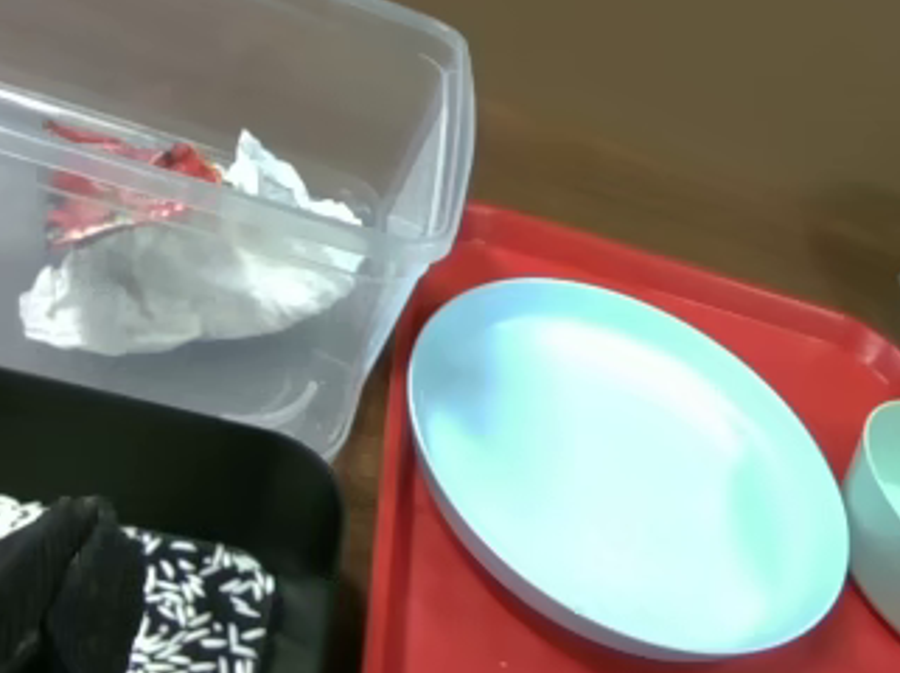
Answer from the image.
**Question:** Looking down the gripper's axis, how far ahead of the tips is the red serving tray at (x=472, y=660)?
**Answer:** The red serving tray at (x=472, y=660): 11.4 cm.

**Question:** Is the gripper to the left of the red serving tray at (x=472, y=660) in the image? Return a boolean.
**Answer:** False

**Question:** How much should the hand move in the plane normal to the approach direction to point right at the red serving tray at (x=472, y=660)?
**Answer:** Move the gripper 3.0 cm left and 16.3 cm down.

